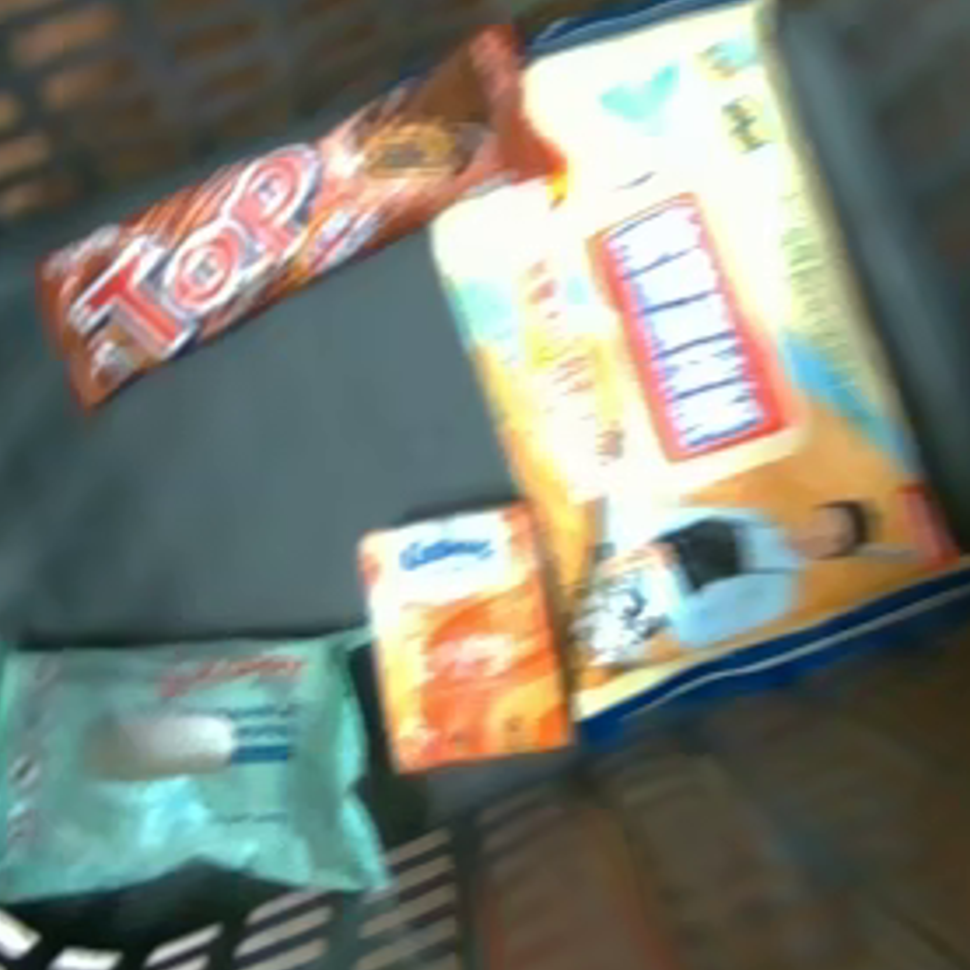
Please check if the small yellow-orange box seen at (x=453, y=569)'s width goes beyond 20 millimetres. Yes or no?
yes
Where along the depth axis is the small yellow-orange box seen at (x=453, y=569), counting from the camera? (in millimeters) A rough figure will do.
about 347 millimetres
